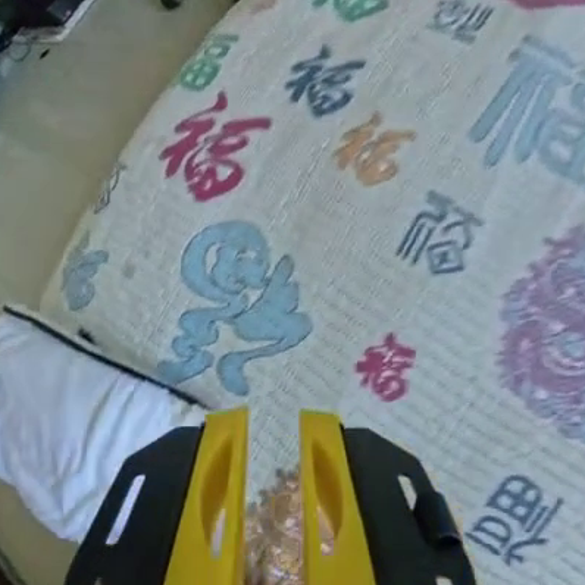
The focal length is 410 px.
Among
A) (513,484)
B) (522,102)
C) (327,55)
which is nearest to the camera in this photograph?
(513,484)

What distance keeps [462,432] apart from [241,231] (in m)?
0.29

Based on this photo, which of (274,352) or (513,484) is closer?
(513,484)

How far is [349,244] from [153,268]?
8.65 inches

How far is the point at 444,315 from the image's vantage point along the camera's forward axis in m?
0.35

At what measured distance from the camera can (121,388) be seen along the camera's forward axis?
0.38 metres

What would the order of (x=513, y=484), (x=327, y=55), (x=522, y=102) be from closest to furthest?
(x=513, y=484) → (x=522, y=102) → (x=327, y=55)

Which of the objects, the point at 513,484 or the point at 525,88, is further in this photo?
the point at 525,88

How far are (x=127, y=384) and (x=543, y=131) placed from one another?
1.548 ft

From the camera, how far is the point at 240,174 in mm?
451

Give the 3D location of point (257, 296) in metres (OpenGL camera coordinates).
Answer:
(-0.034, -0.003, -0.410)

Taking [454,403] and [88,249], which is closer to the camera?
[454,403]

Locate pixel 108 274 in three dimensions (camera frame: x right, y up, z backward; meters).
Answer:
(-0.222, 0.032, -0.483)

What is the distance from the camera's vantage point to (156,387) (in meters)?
0.38

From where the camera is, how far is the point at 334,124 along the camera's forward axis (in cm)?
42.7

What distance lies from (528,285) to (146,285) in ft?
1.27

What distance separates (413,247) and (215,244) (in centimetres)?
20.1

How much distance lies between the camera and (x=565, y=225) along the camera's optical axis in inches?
13.01

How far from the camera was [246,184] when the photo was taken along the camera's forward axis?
445 millimetres

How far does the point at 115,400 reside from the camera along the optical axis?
373mm

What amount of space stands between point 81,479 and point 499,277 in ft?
1.48

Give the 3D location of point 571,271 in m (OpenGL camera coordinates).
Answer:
(0.239, 0.034, -0.320)

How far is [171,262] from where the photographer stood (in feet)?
1.49
